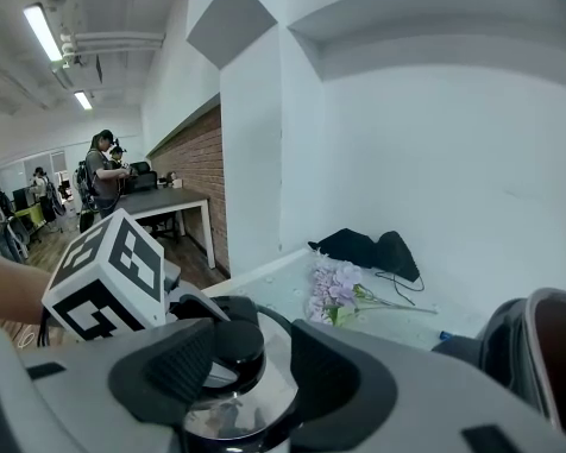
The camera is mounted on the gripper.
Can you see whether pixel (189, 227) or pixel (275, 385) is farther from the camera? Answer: pixel (189, 227)
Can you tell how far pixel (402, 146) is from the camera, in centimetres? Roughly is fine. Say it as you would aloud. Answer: forty-four centimetres
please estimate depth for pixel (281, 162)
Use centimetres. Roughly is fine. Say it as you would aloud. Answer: fifty-three centimetres
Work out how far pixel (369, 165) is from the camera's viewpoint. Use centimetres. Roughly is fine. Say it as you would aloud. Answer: fifty-two centimetres
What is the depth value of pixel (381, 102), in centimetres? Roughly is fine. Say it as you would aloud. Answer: forty-four centimetres
